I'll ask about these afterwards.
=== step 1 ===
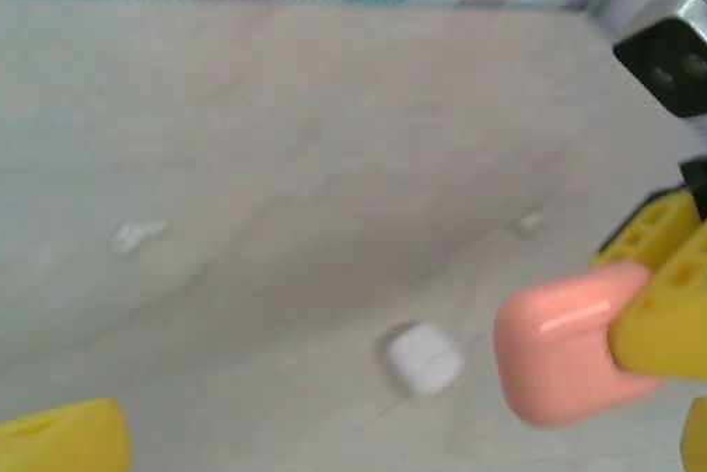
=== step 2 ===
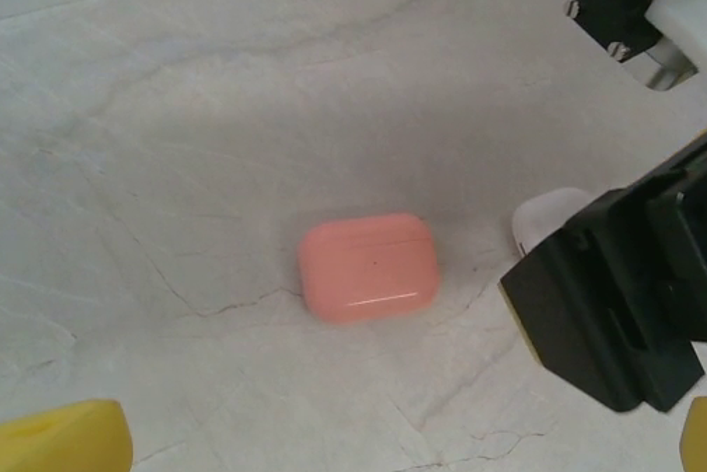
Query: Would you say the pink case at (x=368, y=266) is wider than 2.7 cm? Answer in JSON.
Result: {"answer": true}
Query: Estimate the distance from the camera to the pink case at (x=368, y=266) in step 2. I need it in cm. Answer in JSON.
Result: {"answer_cm": 23.1}
